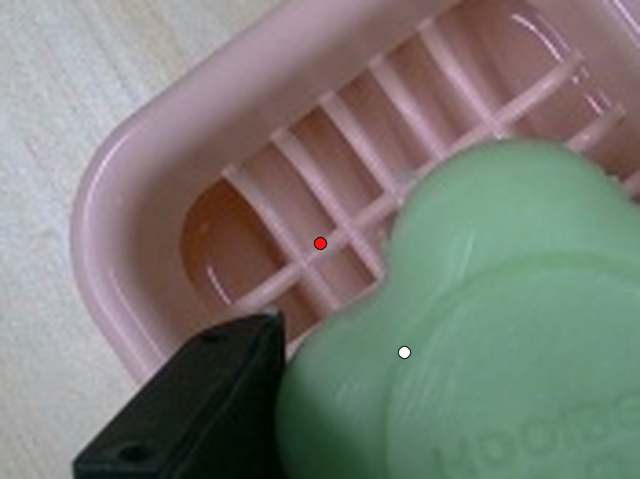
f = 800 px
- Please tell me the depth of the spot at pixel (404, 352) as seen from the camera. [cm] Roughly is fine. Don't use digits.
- Seven centimetres
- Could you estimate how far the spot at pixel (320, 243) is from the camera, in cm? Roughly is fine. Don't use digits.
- Twelve centimetres
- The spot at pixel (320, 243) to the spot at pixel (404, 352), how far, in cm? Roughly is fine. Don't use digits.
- Five centimetres
